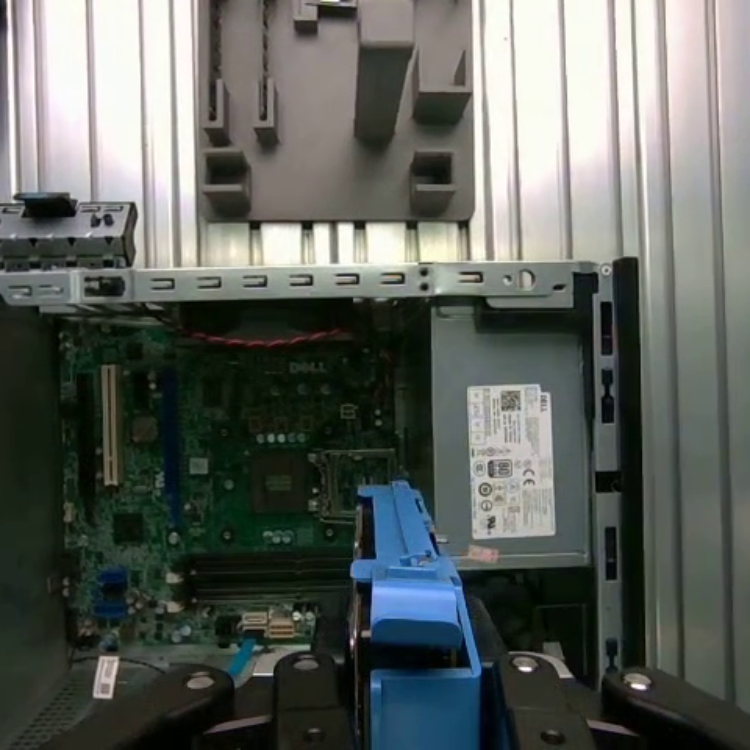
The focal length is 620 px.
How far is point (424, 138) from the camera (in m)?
0.46
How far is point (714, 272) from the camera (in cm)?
47.4
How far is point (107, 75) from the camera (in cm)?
46.4
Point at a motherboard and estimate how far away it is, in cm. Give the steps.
Pixel: (217, 460)
Edges: (65, 484), (389, 480)
Size in the image = √((389 − 65)² + (484 − 480)²) = 324 px
Actual size ≈ 23.7 cm
Distance from the camera = focal length × actual size / size in the image = 620 × 23.7 / 324 = 45.4 cm
